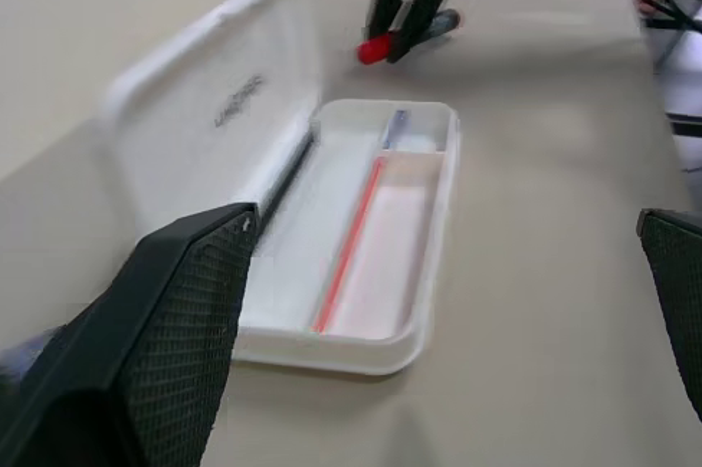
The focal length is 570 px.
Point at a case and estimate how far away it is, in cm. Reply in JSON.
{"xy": [215, 122], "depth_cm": 23.7}
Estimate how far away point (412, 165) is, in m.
0.308
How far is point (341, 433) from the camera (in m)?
0.178
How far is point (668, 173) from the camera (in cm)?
30.4
